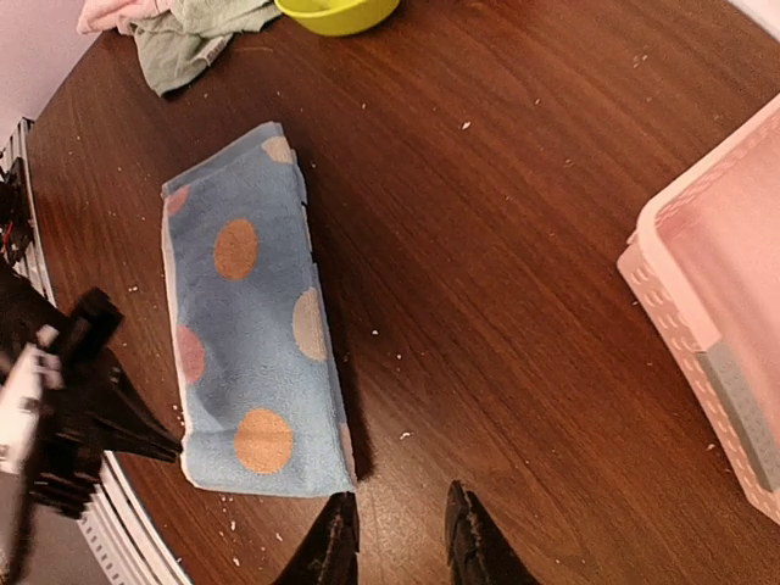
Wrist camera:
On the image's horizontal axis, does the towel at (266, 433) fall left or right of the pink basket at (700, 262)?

left

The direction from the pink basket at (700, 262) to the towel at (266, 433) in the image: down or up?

down

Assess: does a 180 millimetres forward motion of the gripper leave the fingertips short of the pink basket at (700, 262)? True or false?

False

